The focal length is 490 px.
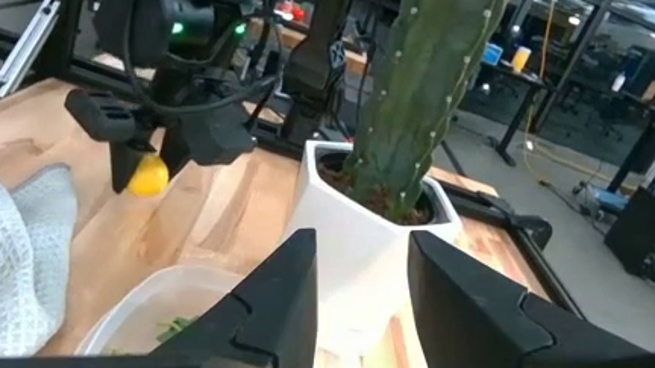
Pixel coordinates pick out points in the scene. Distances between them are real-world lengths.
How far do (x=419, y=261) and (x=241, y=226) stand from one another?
0.455m

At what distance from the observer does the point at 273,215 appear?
582 millimetres

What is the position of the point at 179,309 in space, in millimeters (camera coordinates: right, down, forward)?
(-109, 92, 365)

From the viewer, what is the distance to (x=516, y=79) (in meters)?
4.582

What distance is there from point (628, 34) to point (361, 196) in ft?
17.277

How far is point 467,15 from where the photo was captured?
0.325 meters

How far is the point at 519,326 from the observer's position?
67 mm

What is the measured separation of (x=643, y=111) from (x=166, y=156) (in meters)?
4.379

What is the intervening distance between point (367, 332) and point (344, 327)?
2.2cm

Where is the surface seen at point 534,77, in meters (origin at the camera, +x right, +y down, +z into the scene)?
(1.890, -0.971, 4.462)

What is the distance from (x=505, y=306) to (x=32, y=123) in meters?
0.625

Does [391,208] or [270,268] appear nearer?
[270,268]

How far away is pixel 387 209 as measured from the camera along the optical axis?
0.409 meters

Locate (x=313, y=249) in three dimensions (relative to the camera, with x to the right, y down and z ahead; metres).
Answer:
(-0.003, 0.012, 0.095)

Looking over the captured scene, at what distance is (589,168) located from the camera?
4991mm

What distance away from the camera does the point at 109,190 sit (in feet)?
1.665

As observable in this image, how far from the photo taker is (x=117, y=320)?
310 millimetres

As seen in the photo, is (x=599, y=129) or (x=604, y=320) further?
(x=599, y=129)

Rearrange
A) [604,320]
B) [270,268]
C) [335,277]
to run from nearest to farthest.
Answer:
[270,268] → [335,277] → [604,320]

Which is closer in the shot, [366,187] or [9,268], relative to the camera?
[9,268]

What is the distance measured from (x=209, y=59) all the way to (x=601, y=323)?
2705 millimetres

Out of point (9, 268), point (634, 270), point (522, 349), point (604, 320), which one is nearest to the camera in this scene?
point (522, 349)

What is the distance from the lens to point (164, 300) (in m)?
0.353
